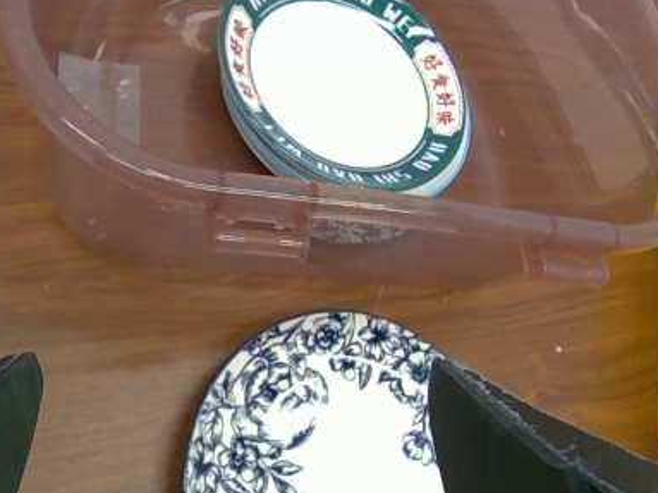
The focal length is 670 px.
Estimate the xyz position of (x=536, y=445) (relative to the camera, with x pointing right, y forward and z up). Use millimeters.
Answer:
(29, 95, -28)

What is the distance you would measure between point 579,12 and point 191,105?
296 millimetres

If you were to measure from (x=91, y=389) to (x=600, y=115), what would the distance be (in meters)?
0.400

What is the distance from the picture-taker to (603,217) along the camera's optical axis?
1.500 feet

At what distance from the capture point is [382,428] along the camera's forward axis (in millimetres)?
434

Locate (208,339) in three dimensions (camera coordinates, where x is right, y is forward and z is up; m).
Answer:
(-0.076, 0.415, -0.058)

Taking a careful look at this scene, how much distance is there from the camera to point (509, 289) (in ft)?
1.760

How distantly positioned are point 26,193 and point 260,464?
0.218 m

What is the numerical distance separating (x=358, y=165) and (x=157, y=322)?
0.178 m

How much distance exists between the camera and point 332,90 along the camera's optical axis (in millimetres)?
503

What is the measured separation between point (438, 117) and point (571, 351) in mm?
210

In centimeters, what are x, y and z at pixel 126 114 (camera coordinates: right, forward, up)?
(-13.8, 44.7, 9.0)

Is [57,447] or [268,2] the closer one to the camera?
[57,447]

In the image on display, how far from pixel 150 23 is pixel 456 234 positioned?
11.47 inches

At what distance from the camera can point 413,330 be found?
1.581 feet

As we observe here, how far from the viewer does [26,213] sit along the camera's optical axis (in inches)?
15.54

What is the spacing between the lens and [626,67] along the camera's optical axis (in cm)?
48.4

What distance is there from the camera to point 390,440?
1.420 ft

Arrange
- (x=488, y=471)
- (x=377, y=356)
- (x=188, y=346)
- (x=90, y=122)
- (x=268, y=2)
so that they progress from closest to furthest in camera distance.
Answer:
1. (x=488, y=471)
2. (x=90, y=122)
3. (x=188, y=346)
4. (x=377, y=356)
5. (x=268, y=2)

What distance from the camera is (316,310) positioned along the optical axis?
427mm

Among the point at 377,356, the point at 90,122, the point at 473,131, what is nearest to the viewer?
the point at 90,122

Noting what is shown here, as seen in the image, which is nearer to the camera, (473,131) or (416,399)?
(416,399)

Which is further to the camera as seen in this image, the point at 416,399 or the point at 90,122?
the point at 416,399
